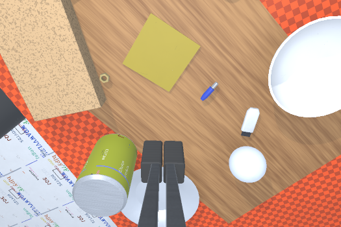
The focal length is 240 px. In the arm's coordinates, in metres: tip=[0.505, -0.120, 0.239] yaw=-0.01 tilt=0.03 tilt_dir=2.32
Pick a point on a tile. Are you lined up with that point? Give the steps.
Tile: pixel (160, 52)
Where the gripper would land: (168, 55)
Gap right in the picture ≈ -0.011 m
Gap up in the picture ≈ 0.004 m
Picture right, in the arm's axes = (cos(yaw), sin(yaw)) = (cos(-0.01), sin(-0.01)) = (1.000, -0.010)
Picture up, in the arm's axes = (-sin(yaw), cos(yaw)) = (0.010, 1.000)
Move = gap right × picture right + gap up × picture up = -0.011 × (1.000, -0.010) + 0.004 × (0.010, 1.000) = (-0.011, 0.004) m
Goal = tip + move = (0.505, -0.120) + (-0.011, 0.004) = (0.494, -0.116) m
Length of the move = √((-0.011)² + 0.004²) = 0.012 m
Lined up (within 0.02 m)? 0.012 < 0.02, so yes
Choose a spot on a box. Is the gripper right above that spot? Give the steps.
Box: pixel (44, 49)
Where the gripper would land: (168, 55)
Gap right in the picture ≈ -0.163 m
Gap up in the picture ≈ 0.011 m
Picture right, in the arm's axes = (cos(yaw), sin(yaw)) = (cos(-0.01), sin(-0.01)) = (1.000, -0.010)
Picture up, in the arm's axes = (-sin(yaw), cos(yaw)) = (0.010, 1.000)
Move = gap right × picture right + gap up × picture up = -0.163 × (1.000, -0.010) + 0.011 × (0.010, 1.000) = (-0.163, 0.013) m
Goal = tip + move = (0.505, -0.120) + (-0.163, 0.013) = (0.342, -0.107) m
Length of the move = √((-0.163)² + 0.013²) = 0.164 m
Lined up (within 0.02 m)? 0.164 ≥ 0.02, so no
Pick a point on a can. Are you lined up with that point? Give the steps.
Can: pixel (106, 176)
Where the gripper would land: (168, 55)
Gap right in the picture ≈ -0.074 m
Gap up in the picture ≈ -0.134 m
Picture right, in the arm's axes = (cos(yaw), sin(yaw)) = (cos(-0.01), sin(-0.01)) = (1.000, -0.010)
Picture up, in the arm's axes = (-sin(yaw), cos(yaw)) = (0.010, 1.000)
Move = gap right × picture right + gap up × picture up = -0.074 × (1.000, -0.010) + (-0.134) × (0.010, 1.000) = (-0.075, -0.133) m
Goal = tip + move = (0.505, -0.120) + (-0.075, -0.133) = (0.430, -0.253) m
Length of the move = √((-0.075)² + (-0.133)²) = 0.153 m
Lined up (within 0.02 m)? 0.153 ≥ 0.02, so no
